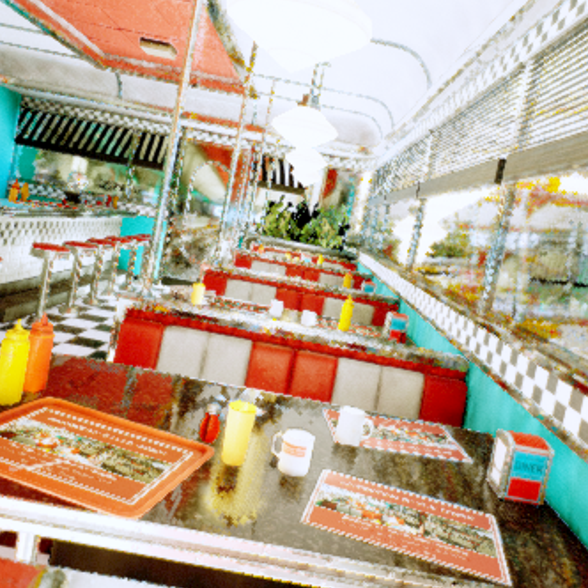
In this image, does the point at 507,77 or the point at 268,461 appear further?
the point at 507,77

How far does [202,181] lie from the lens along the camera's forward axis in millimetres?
9488

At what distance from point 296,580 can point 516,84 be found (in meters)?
2.52

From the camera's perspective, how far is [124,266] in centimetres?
971

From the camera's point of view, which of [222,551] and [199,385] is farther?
[199,385]

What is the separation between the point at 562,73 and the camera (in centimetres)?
222

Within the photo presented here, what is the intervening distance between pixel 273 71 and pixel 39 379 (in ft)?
16.8

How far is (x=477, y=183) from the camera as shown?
9.55ft

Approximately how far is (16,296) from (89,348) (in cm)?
147

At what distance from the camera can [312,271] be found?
21.6 feet

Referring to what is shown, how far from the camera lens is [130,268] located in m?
8.65

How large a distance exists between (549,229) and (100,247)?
601cm

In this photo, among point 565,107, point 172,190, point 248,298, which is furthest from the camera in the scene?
point 172,190

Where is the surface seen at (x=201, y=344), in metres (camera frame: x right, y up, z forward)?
(-0.41, -0.22, 2.59)

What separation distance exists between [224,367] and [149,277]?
550mm

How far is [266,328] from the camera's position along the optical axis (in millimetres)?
2635

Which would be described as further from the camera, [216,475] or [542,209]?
[542,209]

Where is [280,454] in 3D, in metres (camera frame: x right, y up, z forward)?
(-0.03, -0.43, 1.60)

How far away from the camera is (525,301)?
2.23 m

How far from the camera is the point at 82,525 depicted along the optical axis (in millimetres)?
1245

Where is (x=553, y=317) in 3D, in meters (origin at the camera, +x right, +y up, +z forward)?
(0.91, -0.08, 1.96)

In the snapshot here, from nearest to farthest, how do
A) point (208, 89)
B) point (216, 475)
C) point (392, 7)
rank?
point (216, 475), point (392, 7), point (208, 89)

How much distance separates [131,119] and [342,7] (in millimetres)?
8743
